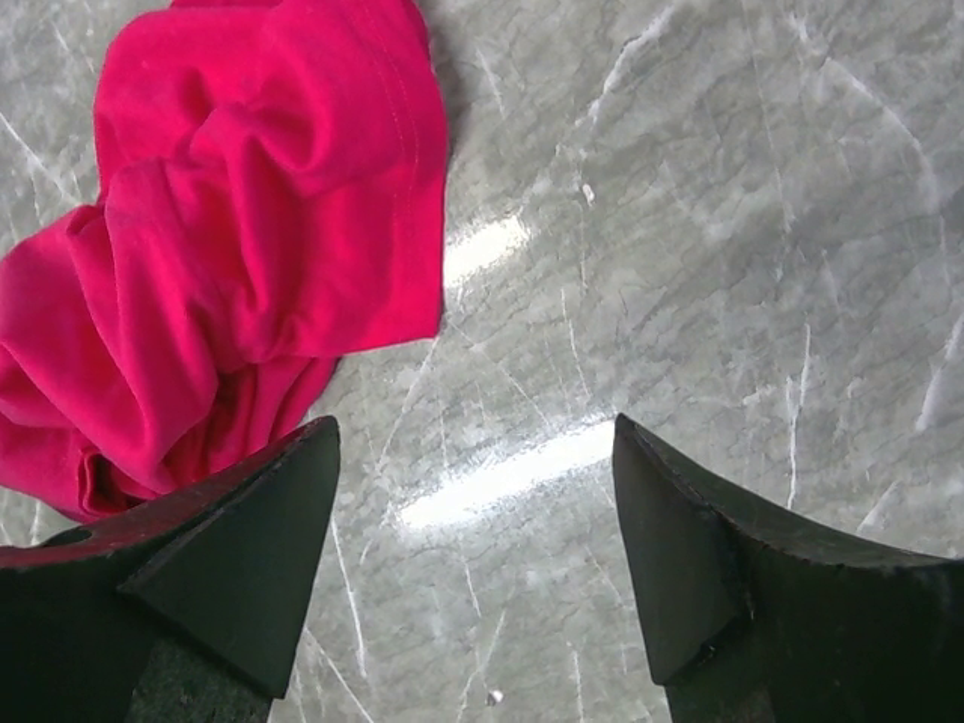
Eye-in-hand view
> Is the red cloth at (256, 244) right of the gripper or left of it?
left
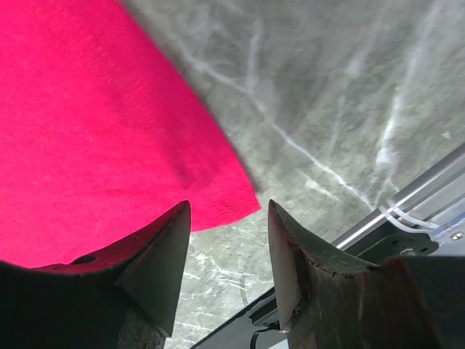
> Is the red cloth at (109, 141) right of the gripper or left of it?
left
